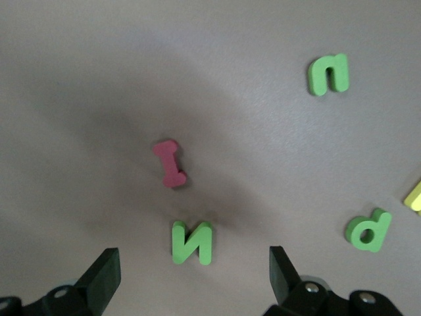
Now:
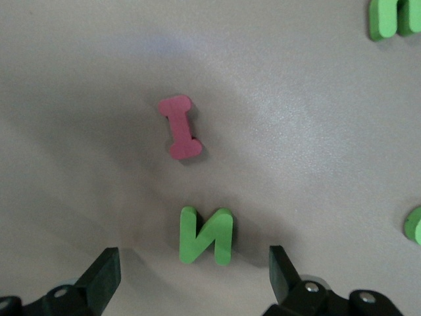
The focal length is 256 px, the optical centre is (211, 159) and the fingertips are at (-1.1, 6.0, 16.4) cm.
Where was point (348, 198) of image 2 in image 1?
[301, 212]
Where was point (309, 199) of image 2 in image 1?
[271, 213]
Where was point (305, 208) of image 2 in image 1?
[268, 220]
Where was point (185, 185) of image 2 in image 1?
[174, 205]
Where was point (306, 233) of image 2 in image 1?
[270, 239]
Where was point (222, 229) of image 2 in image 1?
[204, 237]
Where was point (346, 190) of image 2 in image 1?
[300, 207]
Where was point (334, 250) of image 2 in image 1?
[292, 251]
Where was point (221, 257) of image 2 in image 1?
[204, 258]
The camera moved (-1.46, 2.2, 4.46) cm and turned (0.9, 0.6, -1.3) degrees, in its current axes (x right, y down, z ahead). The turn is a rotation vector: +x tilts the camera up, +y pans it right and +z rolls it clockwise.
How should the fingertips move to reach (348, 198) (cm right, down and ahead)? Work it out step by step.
In image 1: (301, 212)
Lens distortion: small
Corrected for the turn = (301, 212) rotated by (-0.9, -0.6, 1.3) degrees = (297, 218)
Disparity in x = 297 - 348 = -51 px
Pixels from centre = 297 - 211 = 86 px
Depth = (focal length * move right - pixels from centre * move ahead) / disparity = (256 * (-1.46) - 86 * 4.46) / (-51) = (-373.76 - 383.56) / (-51) = -757.32 / (-51) = 14.8 cm
Right of the camera = (x - centre x) * depth / focal length = (348 - 211) * 14.8 / 256 = 7.9 cm
Down from the camera = (y - centre y) * depth / focal length = (198 - 159) * 14.8 / 256 = 2.3 cm
From the fingertips = (right, down, depth) - fingertips = (7.9, 2.3, 14.8) - (-1.1, 6.0, 16.4) = (9.0, -3.7, -1.6) cm
Would the fingertips close on that exact spot? no
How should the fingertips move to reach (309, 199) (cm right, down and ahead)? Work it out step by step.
In image 1: (271, 213)
Lens distortion: small
Corrected for the turn = (271, 213) rotated by (-0.9, -0.6, 1.3) degrees = (267, 218)
Disparity in x = 267 - 309 = -42 px
Pixels from centre = 267 - 211 = 56 px
Depth = (focal length * move right - pixels from centre * move ahead) / disparity = (256 * (-1.46) - 56 * 4.46) / (-42) = (-373.76 - 249.76) / (-42) = -623.52 / (-42) = 14.8 cm
Right of the camera = (x - centre x) * depth / focal length = (309 - 211) * 14.8 / 256 = 5.7 cm
Down from the camera = (y - centre y) * depth / focal length = (199 - 159) * 14.8 / 256 = 2.3 cm
From the fingertips = (right, down, depth) - fingertips = (5.7, 2.3, 14.8) - (-1.1, 6.0, 16.4) = (6.8, -3.7, -1.6) cm
Would the fingertips close on that exact spot? no
